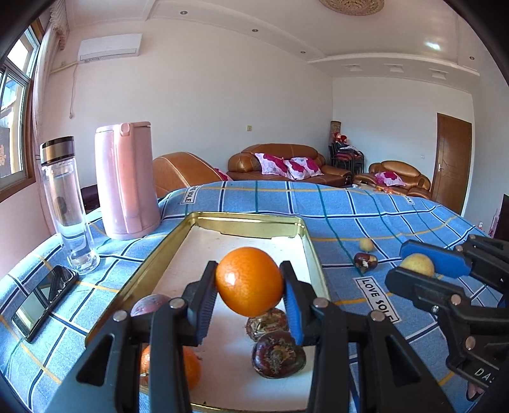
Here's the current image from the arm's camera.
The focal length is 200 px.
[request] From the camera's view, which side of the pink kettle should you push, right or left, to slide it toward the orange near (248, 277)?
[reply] left
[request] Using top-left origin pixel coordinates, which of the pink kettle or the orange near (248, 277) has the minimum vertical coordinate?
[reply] the pink kettle
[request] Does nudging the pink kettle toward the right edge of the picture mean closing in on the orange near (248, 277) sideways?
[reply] yes
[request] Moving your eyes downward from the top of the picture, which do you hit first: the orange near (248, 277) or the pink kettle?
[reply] the pink kettle
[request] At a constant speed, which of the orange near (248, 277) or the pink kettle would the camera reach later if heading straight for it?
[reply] the pink kettle
